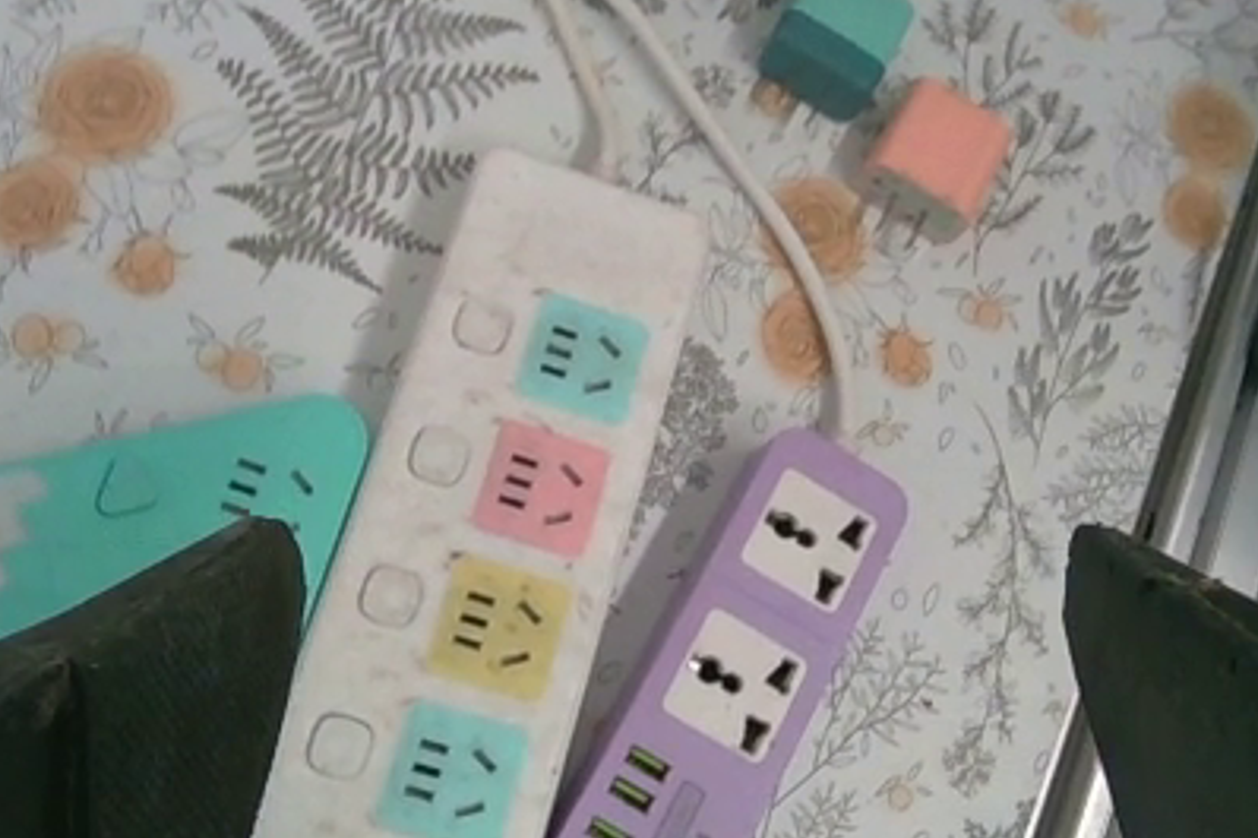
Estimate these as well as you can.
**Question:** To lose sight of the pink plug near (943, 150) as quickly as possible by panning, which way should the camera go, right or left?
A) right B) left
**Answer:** B)

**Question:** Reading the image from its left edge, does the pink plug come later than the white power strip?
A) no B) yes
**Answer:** B)

